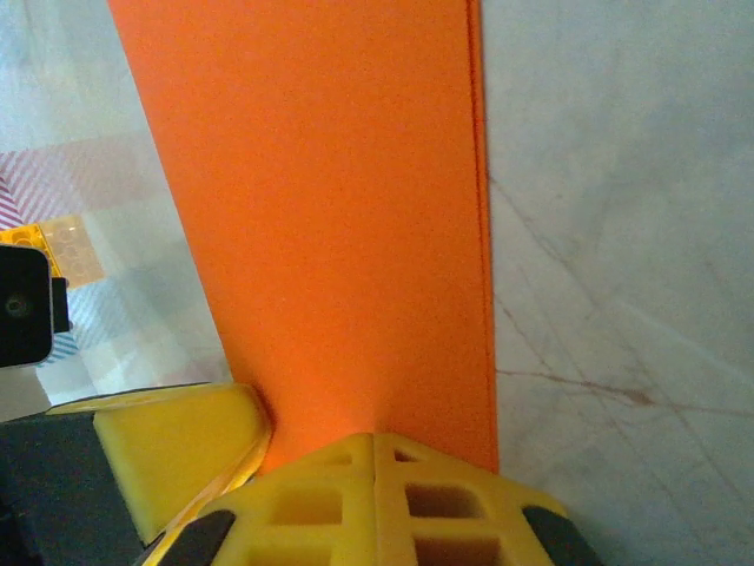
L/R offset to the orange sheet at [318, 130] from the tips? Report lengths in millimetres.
9 mm to the left

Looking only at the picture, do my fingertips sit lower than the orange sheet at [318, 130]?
yes

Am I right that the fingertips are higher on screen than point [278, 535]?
yes

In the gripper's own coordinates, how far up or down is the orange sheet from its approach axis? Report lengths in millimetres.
63 mm up

